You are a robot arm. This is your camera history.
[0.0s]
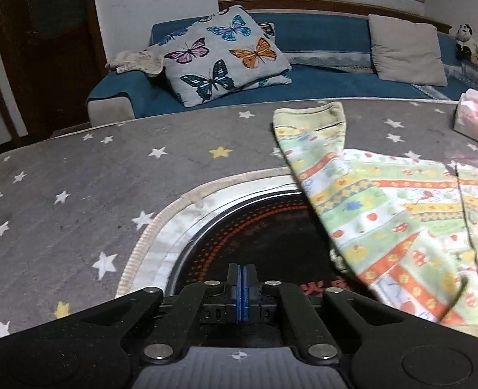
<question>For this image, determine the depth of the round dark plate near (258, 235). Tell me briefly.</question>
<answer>It's roughly 0.245 meters from the lens.</answer>
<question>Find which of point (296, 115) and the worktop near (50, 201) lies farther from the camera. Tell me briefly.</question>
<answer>Point (296, 115) is more distant.</answer>
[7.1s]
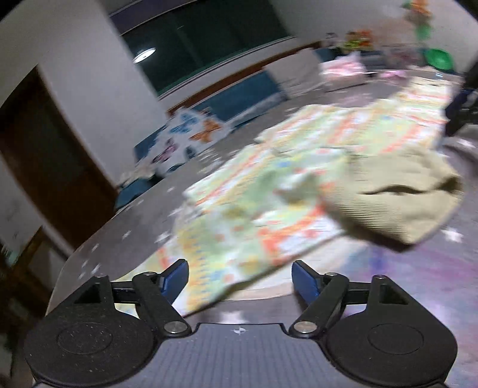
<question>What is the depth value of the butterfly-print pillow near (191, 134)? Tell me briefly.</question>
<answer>1.491 meters, roughly.</answer>
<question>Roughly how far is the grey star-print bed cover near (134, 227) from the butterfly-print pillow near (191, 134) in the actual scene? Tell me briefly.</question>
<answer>My estimate is 1.231 meters.</answer>
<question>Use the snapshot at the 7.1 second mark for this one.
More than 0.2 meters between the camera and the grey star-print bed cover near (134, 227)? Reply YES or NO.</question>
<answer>YES.</answer>
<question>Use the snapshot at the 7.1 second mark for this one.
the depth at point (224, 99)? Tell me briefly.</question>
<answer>It's roughly 1.748 meters from the lens.</answer>
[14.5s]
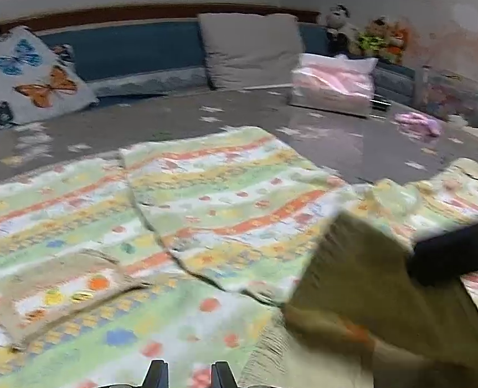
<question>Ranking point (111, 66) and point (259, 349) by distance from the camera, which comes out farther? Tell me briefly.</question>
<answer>Point (111, 66) is farther.</answer>
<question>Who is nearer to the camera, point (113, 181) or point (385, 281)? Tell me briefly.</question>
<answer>The closer one is point (385, 281).</answer>
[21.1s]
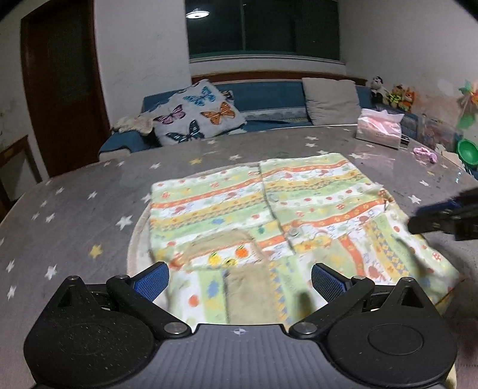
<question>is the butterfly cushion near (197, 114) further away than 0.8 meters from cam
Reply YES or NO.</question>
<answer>YES.</answer>
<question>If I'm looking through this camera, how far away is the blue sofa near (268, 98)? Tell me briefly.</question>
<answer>Maybe 1.729 meters.</answer>
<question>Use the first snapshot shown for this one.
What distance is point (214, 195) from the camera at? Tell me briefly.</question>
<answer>About 0.283 meters from the camera.</answer>
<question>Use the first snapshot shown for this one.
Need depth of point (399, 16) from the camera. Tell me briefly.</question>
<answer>Roughly 1.834 meters from the viewpoint.</answer>
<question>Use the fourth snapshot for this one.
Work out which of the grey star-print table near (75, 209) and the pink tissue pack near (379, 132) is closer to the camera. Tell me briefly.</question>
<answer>Looks like the grey star-print table.</answer>
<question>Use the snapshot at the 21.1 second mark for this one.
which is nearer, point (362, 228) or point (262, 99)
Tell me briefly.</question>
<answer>Should be point (362, 228).</answer>
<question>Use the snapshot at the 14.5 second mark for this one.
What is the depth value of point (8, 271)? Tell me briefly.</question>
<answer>Maybe 0.223 meters.</answer>
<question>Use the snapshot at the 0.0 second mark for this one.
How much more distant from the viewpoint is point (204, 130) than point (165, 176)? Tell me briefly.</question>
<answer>It's 0.076 meters farther away.</answer>
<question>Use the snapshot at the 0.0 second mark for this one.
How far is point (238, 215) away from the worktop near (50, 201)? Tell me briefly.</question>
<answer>Roughly 0.237 meters in a straight line.</answer>
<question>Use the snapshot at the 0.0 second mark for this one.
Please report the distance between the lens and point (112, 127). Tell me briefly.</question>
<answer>Around 0.425 meters.</answer>
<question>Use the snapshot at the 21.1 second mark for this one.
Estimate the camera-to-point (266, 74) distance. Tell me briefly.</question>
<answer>The camera is 1.959 meters from point (266, 74).</answer>
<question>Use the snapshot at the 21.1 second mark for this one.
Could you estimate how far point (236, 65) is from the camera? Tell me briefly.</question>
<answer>Depth: 2.048 meters.</answer>
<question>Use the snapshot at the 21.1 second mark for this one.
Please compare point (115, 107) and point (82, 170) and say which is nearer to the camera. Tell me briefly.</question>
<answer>Point (82, 170) is closer.</answer>
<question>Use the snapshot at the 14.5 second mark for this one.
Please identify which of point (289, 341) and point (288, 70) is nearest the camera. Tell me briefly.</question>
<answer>I'd say point (289, 341).</answer>
